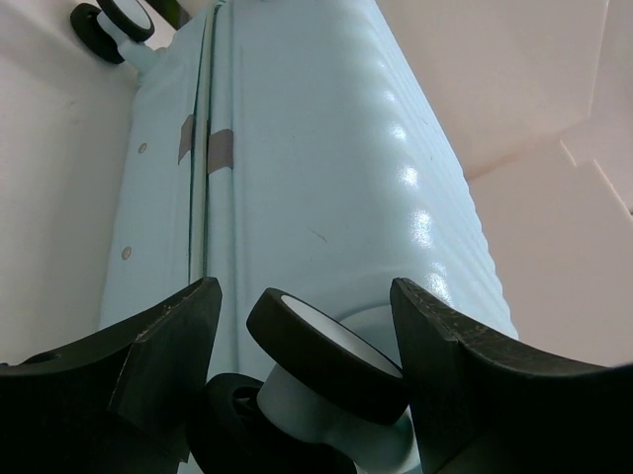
Depth check: which is nearer the camera, the spinner wheel located at (326, 356) or the spot at (364, 286)? That would be the spinner wheel located at (326, 356).
What depth would a depth sensor at the camera report for the spot at (582, 268)? Its depth is about 0.774 metres.
Of the spot at (417, 42) and the spot at (103, 254), which is a longer way from the camera? It's the spot at (417, 42).
How far into the scene is the spot at (379, 92), counting from the camera? The camera is 0.208 metres from the spot at (379, 92).
Depth reading at the spot at (226, 366)? I'd say 0.159 metres.
Depth reading at the spot at (16, 355)? 0.224 metres from the camera.
